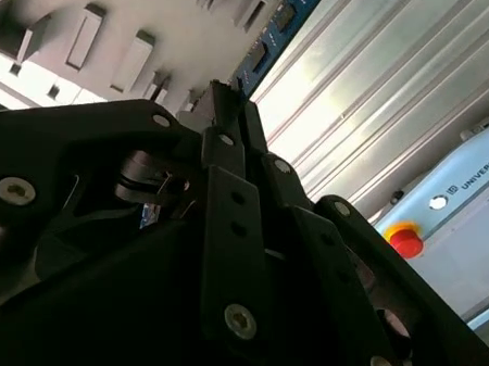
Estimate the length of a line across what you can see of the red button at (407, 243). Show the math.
Real span: about 3.0 cm
Edges: (396, 232), (419, 254)
Span in the image = sqrt((419 - 396)^2 + (254 - 232)^2) = 32 px
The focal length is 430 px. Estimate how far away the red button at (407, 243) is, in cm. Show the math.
Distance = focal length * real span / span in the image = 430 * 3.0 / 32 = 40.3 cm
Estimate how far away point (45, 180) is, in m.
0.079
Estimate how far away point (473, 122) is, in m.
0.408
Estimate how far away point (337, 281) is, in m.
0.085
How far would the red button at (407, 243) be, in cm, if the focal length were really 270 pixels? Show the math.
Distance = focal length * real span / span in the image = 270 * 3.0 / 32 = 25.3 cm
